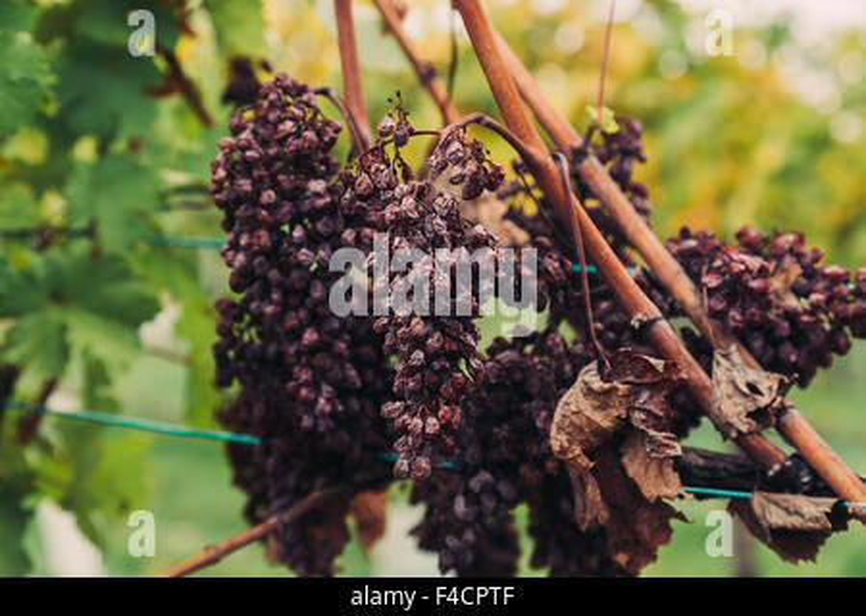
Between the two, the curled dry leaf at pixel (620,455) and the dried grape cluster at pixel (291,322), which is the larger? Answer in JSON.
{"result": "dried grape cluster"}
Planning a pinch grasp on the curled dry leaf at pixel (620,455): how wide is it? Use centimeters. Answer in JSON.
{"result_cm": 4.2}
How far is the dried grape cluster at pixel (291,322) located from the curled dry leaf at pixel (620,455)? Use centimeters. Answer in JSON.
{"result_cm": 12.9}
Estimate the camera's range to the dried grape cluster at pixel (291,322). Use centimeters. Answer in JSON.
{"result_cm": 50.0}
